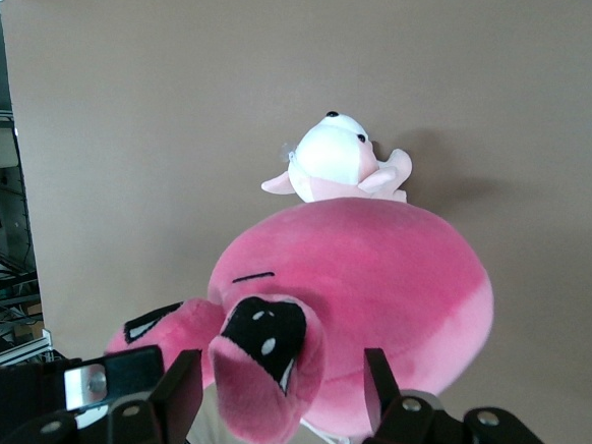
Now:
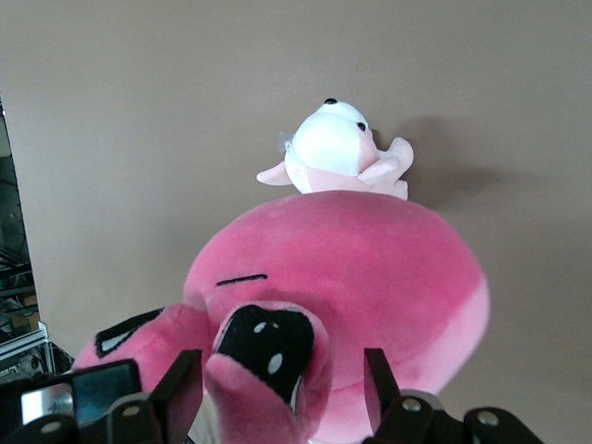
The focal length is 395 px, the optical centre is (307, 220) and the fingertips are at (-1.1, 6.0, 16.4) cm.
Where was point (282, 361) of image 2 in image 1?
[274, 344]
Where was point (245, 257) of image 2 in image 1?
[257, 257]
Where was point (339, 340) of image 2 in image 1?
[335, 333]
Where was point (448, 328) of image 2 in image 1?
[443, 325]
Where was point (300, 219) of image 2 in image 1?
[308, 223]
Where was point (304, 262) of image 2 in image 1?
[307, 261]
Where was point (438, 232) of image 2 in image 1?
[439, 236]
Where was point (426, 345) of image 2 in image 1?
[420, 341]
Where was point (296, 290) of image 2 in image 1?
[298, 286]
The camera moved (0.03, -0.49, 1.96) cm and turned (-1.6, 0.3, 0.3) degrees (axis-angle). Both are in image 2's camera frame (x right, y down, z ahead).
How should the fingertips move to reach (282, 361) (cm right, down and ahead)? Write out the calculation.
In image 1: (274, 344)
Lens distortion: small
Without the rotation = (274, 344) rotated by (1.6, -0.3, -0.3) degrees = (273, 332)
Parallax in y = 332 - 361 = -29 px
Pixels from centre = 332 - 220 = 112 px
Depth = (focal length * move down - pixels from centre * move ahead) / parallax = (395 * (-0.49) - 112 * 1.96) / (-29) = (-193.55 - 219.52) / (-29) = -413.07 / (-29) = 14.2 cm
Right of the camera = (x - centre x) * depth / focal length = (282 - 307) * 14.2 / 395 = -0.9 cm
Down from the camera = (y - centre y) * depth / focal length = (361 - 220) * 14.2 / 395 = 5.1 cm
From the fingertips = (right, down, depth) - fingertips = (-0.9, 5.1, 14.2) - (-1.1, 6.0, 16.4) = (0.2, -0.9, -2.2) cm
Between the fingers? maybe
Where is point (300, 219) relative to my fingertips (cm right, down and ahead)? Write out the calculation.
In image 1: (308, 223)
Lens distortion: small
Without the rotation = (308, 223) rotated by (1.6, -0.3, -0.3) degrees = (306, 212)
Parallax in y = 212 - 219 = -7 px, too small to triangulate
Depth: about 19.9 cm
Right of the camera = (x - centre x) * depth / focal length = (300 - 307) * 19.9 / 395 = -0.4 cm
Down from the camera = (y - centre y) * depth / focal length = (219 - 220) * 19.9 / 395 = -0.1 cm
From the fingertips = (right, down, depth) - fingertips = (-0.4, -0.1, 19.9) - (-1.1, 6.0, 16.4) = (0.7, -6.1, 3.5) cm
Between the fingers? no
